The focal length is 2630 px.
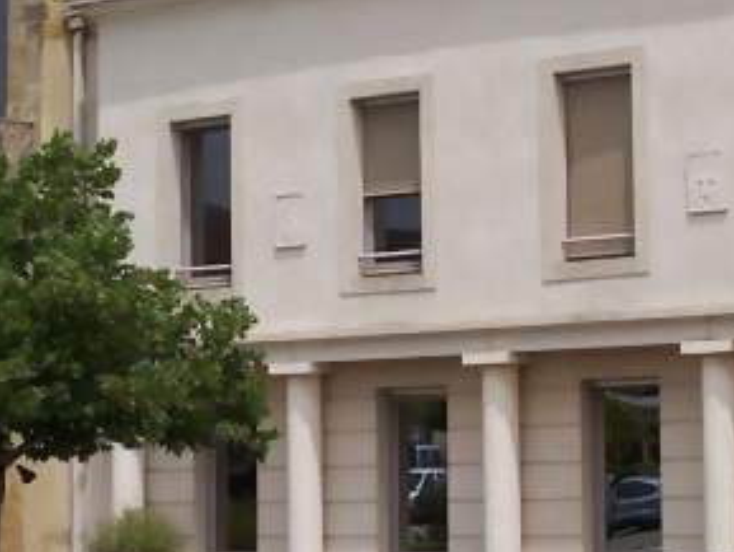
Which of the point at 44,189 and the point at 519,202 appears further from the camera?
the point at 519,202

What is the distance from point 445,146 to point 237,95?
9.19ft

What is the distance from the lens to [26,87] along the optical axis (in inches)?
1175

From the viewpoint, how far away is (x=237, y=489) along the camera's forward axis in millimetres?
28666

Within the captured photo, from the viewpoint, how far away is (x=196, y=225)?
29029 millimetres

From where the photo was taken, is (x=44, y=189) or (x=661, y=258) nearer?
(x=44, y=189)

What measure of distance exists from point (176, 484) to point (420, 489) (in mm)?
2928

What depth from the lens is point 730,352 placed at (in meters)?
24.4

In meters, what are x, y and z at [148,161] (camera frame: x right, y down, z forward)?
(-2.41, -1.26, 29.03)

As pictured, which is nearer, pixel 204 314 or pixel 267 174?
pixel 204 314

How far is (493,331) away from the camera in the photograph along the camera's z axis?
2618 centimetres

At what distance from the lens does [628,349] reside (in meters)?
25.6

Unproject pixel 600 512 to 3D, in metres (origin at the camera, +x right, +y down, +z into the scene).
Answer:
(2.30, 2.33, 25.99)

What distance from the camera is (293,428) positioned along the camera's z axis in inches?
1088

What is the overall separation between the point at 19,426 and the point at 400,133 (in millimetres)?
9101

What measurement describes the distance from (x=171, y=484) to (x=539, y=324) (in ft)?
16.9

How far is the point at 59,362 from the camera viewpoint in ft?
62.6

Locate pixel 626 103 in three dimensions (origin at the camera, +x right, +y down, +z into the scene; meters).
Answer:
(2.53, -1.69, 25.66)

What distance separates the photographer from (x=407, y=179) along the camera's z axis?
27248 mm

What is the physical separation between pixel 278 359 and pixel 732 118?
19.1ft

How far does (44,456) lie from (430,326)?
7603 mm
